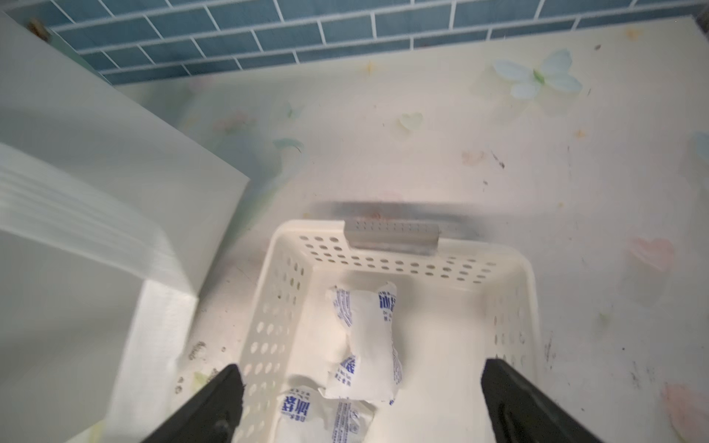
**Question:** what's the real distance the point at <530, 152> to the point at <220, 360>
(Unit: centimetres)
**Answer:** around 44.5 cm

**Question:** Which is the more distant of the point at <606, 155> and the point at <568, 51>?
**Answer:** the point at <568, 51>

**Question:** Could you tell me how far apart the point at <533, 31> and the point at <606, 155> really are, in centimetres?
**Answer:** around 22.7 cm

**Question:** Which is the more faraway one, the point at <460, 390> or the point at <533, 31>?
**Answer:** the point at <533, 31>

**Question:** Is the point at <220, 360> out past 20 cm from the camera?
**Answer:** yes

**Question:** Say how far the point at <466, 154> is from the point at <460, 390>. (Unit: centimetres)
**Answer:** around 26.3 cm

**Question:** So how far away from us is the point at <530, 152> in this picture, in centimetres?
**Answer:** around 32.0 cm

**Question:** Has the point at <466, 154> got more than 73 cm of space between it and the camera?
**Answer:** no

